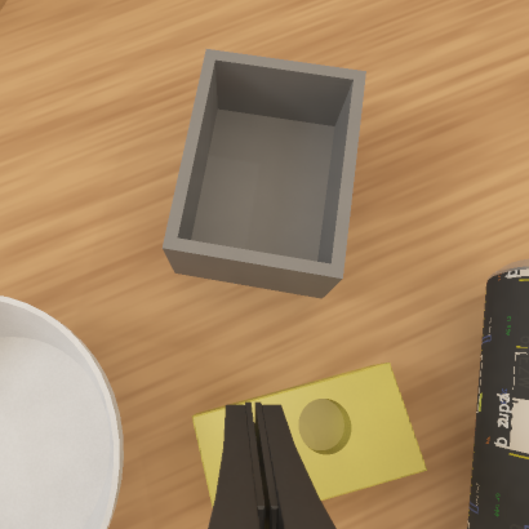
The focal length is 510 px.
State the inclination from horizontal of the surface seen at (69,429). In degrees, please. 0
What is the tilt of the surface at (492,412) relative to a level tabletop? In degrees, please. 82
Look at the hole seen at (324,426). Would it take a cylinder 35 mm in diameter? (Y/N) N
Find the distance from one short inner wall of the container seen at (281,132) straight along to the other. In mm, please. 68
